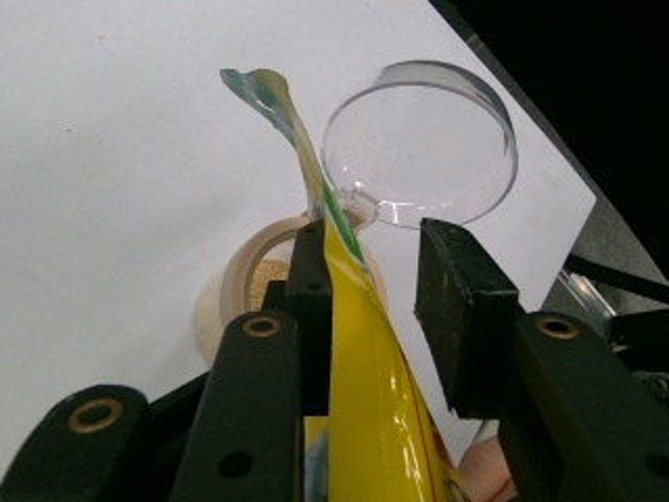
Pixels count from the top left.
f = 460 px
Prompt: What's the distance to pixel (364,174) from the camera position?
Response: 20.7 centimeters

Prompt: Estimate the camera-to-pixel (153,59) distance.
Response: 30.3 centimeters

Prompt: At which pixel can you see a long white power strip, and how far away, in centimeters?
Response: Not visible

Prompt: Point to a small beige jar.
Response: (239,285)

